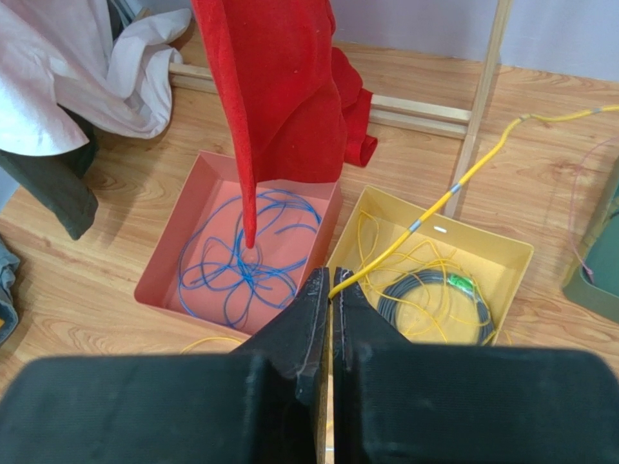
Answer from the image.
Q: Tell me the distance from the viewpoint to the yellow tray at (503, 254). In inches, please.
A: The depth of the yellow tray at (503, 254) is 16.8 in.
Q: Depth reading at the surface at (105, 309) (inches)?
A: From the viewpoint of this photo, the surface at (105, 309) is 21.0 in away.
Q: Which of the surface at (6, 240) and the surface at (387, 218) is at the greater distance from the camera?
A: As for the surface at (6, 240) and the surface at (387, 218), the farther away is the surface at (6, 240).
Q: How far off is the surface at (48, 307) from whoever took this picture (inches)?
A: Seen from the camera, the surface at (48, 307) lies at a depth of 21.7 in.
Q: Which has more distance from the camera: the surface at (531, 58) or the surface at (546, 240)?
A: Seen from the camera, of the surface at (546, 240) and the surface at (531, 58) the further one is the surface at (531, 58).
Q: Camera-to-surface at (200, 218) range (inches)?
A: In camera coordinates, the surface at (200, 218) has a depth of 21.9 in.
